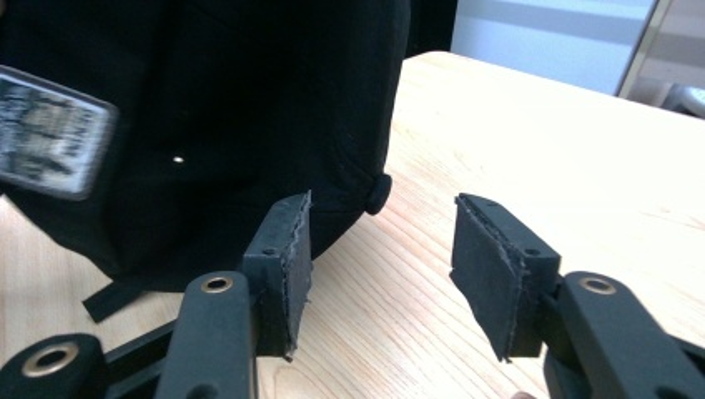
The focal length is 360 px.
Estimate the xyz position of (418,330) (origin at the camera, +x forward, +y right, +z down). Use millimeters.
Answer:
(200, 37, 72)

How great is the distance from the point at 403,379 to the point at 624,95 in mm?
1368

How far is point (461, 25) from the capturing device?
4.547ft

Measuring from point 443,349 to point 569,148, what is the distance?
0.817ft

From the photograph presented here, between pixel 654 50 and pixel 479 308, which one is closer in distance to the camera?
pixel 479 308

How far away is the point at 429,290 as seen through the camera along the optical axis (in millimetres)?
220

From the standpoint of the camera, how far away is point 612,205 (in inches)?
10.68

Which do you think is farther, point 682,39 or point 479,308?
point 682,39

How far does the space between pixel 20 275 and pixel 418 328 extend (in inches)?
10.62

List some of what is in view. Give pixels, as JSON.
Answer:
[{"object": "label", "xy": [49, 133]}, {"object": "cap", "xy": [248, 82]}]

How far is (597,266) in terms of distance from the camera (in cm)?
22.7

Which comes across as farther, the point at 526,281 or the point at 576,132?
the point at 576,132

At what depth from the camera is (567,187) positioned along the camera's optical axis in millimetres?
291

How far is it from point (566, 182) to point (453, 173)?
0.298 feet

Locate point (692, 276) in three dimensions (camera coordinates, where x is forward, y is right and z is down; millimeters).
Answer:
(217, 207, 46)

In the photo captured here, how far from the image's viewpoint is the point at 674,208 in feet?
0.87

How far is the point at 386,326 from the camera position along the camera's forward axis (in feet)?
0.66

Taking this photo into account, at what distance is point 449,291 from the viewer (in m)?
0.22
